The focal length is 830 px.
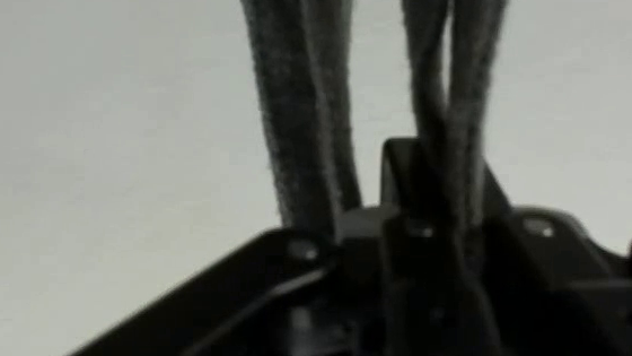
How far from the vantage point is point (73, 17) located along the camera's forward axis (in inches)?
25.34

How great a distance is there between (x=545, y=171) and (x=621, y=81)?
0.079 metres

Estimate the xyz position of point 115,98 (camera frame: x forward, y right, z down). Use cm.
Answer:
(62.5, -15.3, -6.1)

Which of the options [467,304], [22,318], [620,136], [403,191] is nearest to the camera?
[467,304]

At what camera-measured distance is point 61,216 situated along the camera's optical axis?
617 mm

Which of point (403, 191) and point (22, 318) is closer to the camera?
point (403, 191)

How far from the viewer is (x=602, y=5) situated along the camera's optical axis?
0.571 meters

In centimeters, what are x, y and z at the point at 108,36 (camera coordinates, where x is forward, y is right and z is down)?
(63.5, -16.2, -11.0)

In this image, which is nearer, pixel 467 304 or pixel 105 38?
pixel 467 304

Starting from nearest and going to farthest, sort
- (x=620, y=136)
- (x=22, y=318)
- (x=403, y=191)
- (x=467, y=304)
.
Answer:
(x=467, y=304)
(x=403, y=191)
(x=620, y=136)
(x=22, y=318)

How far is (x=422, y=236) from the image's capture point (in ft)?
0.431

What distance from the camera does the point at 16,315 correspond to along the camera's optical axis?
2.001 feet

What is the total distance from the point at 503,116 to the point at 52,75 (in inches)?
13.54

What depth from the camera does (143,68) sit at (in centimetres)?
62.6

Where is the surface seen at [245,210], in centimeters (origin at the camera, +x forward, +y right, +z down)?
(59.4, -5.1, 2.3)

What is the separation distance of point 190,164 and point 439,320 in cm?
51.8

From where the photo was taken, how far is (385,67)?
59.2cm

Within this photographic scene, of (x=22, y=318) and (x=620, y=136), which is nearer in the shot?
(x=620, y=136)

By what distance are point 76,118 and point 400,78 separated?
24.9 cm

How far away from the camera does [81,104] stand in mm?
629

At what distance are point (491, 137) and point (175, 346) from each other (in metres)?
0.490

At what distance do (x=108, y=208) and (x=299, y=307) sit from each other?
1.694 ft

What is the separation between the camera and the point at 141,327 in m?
0.106
